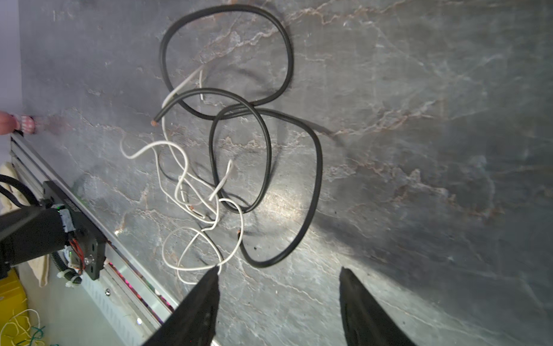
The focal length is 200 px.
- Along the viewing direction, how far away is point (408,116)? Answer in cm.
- 10.1 centimetres.
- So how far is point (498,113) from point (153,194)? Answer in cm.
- 26.8 centimetres.
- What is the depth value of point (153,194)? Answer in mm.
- 218 millimetres.
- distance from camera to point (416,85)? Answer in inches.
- 3.9 inches.
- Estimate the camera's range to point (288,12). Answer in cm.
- 12.4 centimetres.
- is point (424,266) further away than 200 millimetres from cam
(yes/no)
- No.
